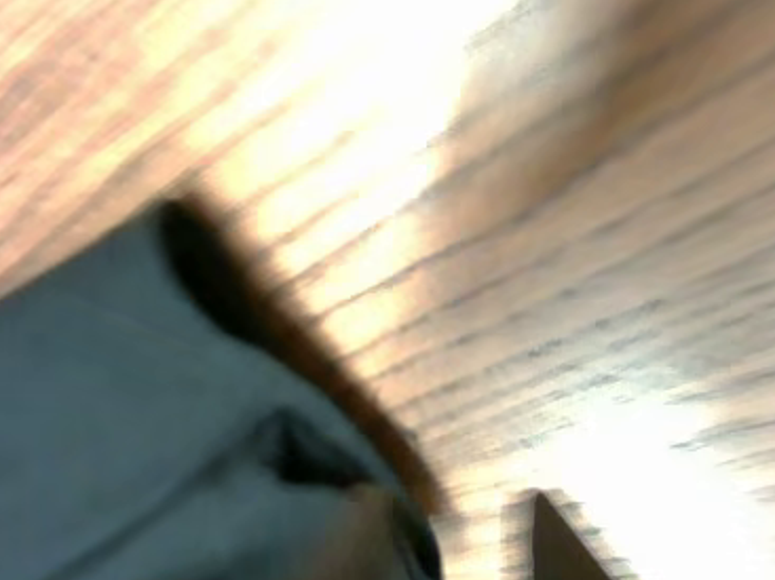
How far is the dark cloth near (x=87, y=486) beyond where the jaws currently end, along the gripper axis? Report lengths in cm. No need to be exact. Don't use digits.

six centimetres

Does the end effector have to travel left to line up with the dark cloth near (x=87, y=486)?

yes

